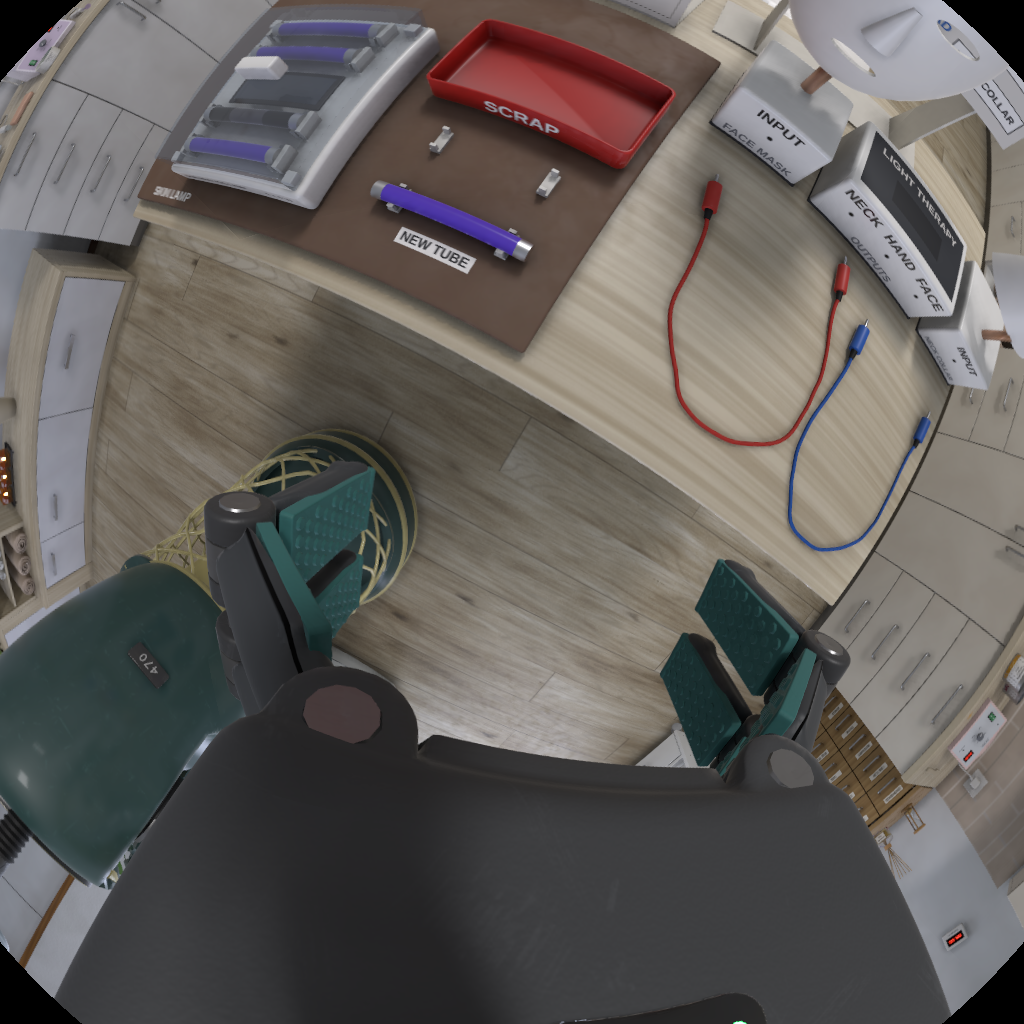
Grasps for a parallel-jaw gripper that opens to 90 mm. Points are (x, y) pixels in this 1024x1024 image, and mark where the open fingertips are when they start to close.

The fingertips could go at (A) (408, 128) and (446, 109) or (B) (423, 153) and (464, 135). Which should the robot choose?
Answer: B

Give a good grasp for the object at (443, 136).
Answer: [[412, 144], [473, 139]]

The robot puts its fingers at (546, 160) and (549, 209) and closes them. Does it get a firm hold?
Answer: Yes

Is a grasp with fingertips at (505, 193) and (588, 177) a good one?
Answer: Yes

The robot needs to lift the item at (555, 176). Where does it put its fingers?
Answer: [[535, 158], [561, 212]]

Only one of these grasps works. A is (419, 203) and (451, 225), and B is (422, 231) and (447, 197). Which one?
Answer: B

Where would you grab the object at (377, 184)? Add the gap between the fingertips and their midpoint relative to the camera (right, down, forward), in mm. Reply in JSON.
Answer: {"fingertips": [[438, 238], [462, 202]], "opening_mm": 36, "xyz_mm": [-48, -226, 253]}

